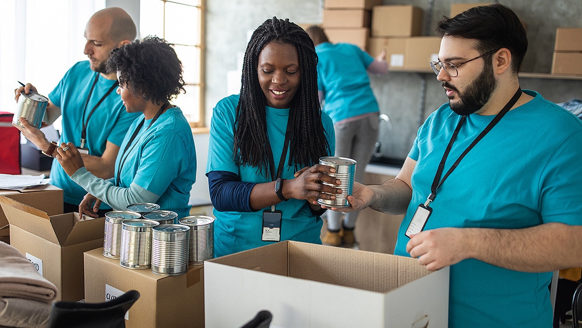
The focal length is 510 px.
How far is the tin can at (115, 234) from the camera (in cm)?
133.4
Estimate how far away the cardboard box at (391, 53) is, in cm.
480.1
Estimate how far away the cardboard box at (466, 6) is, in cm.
441.4
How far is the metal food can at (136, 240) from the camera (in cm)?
125.6
